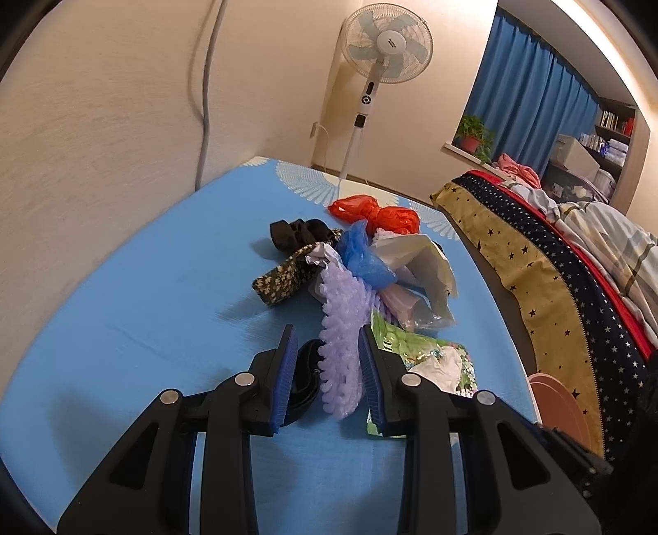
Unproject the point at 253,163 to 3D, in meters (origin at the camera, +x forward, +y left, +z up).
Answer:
(0.473, 0.155, 0.215)

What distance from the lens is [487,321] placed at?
276 mm

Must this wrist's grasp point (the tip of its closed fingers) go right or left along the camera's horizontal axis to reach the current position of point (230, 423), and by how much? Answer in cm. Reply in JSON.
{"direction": "left", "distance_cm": 2.7}

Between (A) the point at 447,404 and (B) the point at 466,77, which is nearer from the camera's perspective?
(A) the point at 447,404

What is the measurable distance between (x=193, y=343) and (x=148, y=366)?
4.1 centimetres

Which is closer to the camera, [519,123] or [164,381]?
[164,381]

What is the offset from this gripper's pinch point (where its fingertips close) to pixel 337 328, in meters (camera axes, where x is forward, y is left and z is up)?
(0.014, -0.005, 0.000)

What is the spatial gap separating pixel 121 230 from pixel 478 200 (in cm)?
101.1

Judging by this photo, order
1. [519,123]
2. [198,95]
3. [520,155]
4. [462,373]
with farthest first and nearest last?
1. [520,155]
2. [519,123]
3. [198,95]
4. [462,373]

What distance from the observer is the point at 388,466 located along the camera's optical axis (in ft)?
0.42

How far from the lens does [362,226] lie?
0.762 ft

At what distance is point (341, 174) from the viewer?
1.32 metres

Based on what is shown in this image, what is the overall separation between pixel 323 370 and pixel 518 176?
201.6 centimetres

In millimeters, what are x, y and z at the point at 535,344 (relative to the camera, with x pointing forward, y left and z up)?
(401, -451, -166)

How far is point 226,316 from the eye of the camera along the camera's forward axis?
0.19 meters

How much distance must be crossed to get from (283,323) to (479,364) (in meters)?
0.21

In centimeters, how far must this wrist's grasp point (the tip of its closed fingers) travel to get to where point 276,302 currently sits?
8.4

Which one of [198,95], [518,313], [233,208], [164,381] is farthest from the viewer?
[518,313]

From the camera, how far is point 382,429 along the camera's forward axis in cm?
6.5

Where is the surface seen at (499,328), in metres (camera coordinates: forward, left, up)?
(0.264, -0.216, -0.076)

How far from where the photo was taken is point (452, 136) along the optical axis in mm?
1277

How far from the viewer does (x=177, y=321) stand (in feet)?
0.57

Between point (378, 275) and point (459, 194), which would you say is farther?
point (459, 194)

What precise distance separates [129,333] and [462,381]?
0.28m

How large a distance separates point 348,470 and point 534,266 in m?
0.59

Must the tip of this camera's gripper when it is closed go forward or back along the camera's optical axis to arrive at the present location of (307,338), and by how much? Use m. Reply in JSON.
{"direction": "forward", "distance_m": 0.073}

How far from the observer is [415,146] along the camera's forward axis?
1.35m
